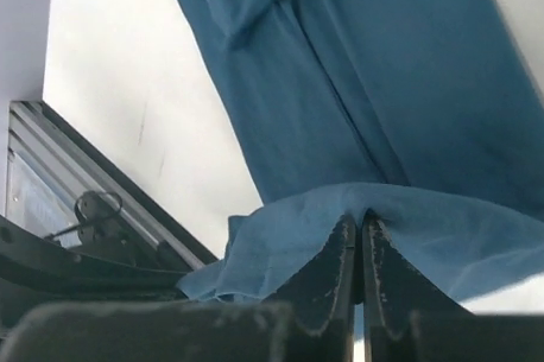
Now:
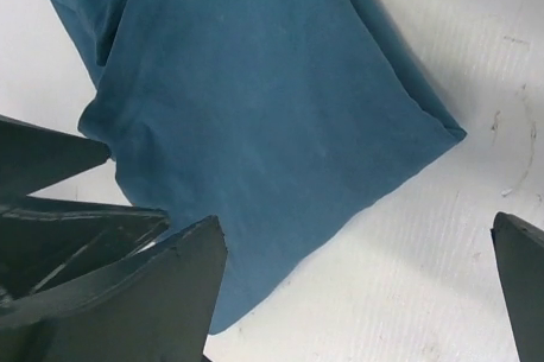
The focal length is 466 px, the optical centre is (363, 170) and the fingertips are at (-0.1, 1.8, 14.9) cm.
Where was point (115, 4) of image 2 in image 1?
[254, 2]
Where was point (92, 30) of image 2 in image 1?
[225, 23]
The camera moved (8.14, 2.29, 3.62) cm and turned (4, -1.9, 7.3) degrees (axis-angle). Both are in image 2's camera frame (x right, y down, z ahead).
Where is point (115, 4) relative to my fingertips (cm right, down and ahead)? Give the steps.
Match in image 1: (254, 2)
Lens distortion: small
Corrected for the turn = (254, 2) rotated by (-4, 1.9, -7.3) degrees = (254, 53)
Disparity in x = 254 - 115 = 139 px
Pixels from centre = 254 - 363 = -109 px
Depth = (focal length * move right - pixels from centre * move ahead) / disparity = (466 * 8.14 - (-109) * 3.62) / 139 = (3793.24 - (-394.58)) / 139 = 4187.82 / 139 = 30.1 cm
Right of the camera: about -16.2 cm
Down from the camera: about -10.9 cm
Offset = (right, down, depth) - fingertips = (-16.2, -10.9, 30.1) - (-0.1, 1.8, 14.9) = (-16.1, -12.7, 15.2) cm
Between the fingers? no
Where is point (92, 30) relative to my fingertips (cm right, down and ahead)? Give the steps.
Match in image 1: (225, 23)
Lens distortion: small
Corrected for the turn = (225, 23) rotated by (-4, 1.9, -7.3) degrees = (229, 76)
Disparity in x = 229 - 92 = 137 px
Pixels from centre = 229 - 363 = -134 px
Depth = (focal length * move right - pixels from centre * move ahead) / disparity = (466 * 8.14 - (-134) * 3.62) / 137 = (3793.24 - (-485.08)) / 137 = 4278.32 / 137 = 31.2 cm
Right of the camera: about -18.4 cm
Down from the camera: about -9.5 cm
Offset = (right, down, depth) - fingertips = (-18.4, -9.5, 31.2) - (-0.1, 1.8, 14.9) = (-18.3, -11.3, 16.3) cm
Between the fingers? no
